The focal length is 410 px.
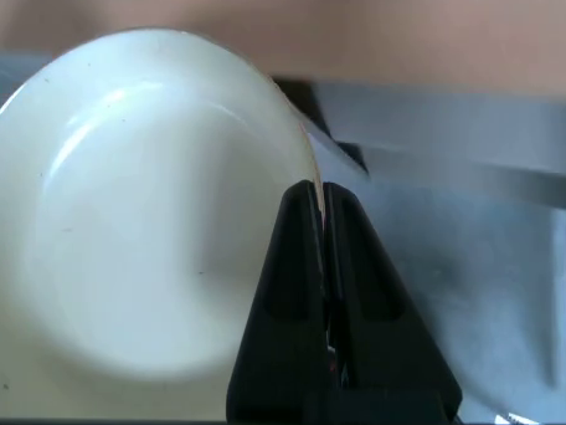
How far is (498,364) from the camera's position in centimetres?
81.6

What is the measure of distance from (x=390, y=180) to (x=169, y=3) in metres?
0.71

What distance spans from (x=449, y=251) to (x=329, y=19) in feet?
2.39

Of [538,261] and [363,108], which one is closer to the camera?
[363,108]

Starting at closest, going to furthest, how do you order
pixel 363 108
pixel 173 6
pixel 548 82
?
pixel 548 82, pixel 173 6, pixel 363 108

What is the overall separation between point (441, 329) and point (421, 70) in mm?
758

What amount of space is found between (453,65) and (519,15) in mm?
42

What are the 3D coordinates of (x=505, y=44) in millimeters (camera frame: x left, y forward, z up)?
(-124, 221, 93)

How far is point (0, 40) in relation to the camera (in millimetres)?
407

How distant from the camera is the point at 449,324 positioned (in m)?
0.86

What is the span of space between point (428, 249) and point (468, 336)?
19.5cm

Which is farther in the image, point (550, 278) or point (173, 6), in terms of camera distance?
point (550, 278)

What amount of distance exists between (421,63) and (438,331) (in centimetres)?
76.0

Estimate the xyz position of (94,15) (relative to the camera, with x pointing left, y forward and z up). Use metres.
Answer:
(0.165, 0.355, 0.173)

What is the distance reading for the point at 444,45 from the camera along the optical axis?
0.764 feet

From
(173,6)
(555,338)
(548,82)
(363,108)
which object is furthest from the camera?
(555,338)

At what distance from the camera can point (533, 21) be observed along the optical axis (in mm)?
218

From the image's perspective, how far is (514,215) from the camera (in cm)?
83.7

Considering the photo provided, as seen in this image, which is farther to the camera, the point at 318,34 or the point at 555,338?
the point at 555,338

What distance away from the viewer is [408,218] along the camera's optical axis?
0.92m

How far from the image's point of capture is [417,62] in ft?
0.78

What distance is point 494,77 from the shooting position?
221 mm

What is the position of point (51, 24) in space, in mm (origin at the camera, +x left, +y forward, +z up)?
(217, 379, 176)
